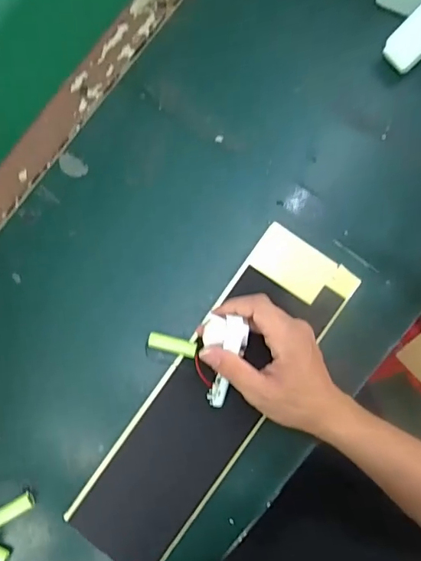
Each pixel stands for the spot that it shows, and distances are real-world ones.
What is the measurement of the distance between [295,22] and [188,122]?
0.154 metres

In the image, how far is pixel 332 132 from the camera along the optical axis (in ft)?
1.731

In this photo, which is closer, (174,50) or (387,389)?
(387,389)

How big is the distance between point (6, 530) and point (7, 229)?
32.0 cm

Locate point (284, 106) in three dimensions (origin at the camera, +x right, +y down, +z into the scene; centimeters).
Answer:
(7.4, -17.6, 53.3)

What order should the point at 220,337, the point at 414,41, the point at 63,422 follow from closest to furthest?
the point at 220,337 < the point at 63,422 < the point at 414,41

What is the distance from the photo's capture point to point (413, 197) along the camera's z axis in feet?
1.671

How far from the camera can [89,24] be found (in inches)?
21.90

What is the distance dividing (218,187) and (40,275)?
8.23 inches

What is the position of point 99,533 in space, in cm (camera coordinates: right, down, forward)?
(-11.4, 26.2, 41.8)

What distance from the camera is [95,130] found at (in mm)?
512

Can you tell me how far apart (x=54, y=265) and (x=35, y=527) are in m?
0.278

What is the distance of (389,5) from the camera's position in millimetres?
534

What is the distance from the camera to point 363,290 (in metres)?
0.487

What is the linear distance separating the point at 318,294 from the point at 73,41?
393 millimetres

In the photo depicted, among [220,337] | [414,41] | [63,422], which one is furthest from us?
[414,41]

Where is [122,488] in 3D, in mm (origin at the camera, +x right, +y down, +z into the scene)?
(-89, 214, 424)

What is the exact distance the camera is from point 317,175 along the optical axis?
512 millimetres

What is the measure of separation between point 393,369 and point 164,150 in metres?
0.329

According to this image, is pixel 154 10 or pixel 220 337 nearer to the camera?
pixel 220 337

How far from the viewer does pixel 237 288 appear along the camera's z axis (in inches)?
18.67

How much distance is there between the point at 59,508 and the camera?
425 mm

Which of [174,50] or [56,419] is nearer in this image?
[56,419]
